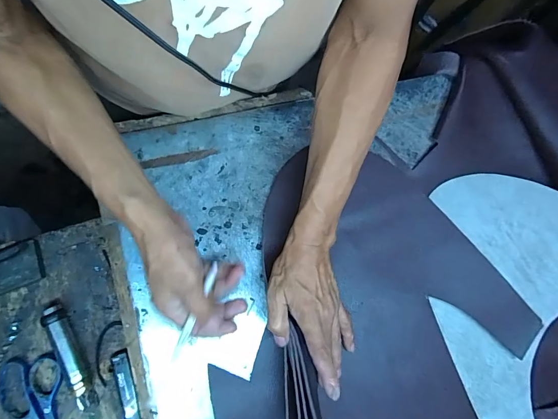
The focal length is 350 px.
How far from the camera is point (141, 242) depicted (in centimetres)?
30.7

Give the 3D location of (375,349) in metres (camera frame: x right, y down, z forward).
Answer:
(0.115, 0.169, 0.445)

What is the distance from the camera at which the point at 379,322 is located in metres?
0.45

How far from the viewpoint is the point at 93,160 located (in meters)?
0.30

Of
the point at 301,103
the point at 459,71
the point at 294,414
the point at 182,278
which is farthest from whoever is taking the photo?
the point at 459,71

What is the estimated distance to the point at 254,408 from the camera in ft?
1.34

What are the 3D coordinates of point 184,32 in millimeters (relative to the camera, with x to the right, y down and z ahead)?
(-81, -152, 283)

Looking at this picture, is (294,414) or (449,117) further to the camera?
(449,117)

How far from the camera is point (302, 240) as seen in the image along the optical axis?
394mm

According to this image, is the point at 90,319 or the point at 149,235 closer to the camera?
the point at 149,235

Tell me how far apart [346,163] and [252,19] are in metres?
0.17

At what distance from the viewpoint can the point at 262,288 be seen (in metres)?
0.44

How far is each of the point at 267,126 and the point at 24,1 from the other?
29.7cm

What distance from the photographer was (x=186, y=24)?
0.27 m

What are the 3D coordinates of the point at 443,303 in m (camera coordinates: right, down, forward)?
(0.201, 0.117, 0.464)

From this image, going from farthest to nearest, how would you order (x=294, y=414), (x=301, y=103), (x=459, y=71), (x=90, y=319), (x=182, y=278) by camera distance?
(x=459, y=71)
(x=301, y=103)
(x=90, y=319)
(x=294, y=414)
(x=182, y=278)

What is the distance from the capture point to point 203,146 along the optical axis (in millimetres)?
447

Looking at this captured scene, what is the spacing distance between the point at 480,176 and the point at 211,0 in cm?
42.0

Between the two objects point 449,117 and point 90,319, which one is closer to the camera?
point 90,319

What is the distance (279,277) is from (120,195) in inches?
7.45

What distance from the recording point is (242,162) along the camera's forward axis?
17.99 inches

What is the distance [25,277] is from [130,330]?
0.15 metres

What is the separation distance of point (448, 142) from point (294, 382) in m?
0.38
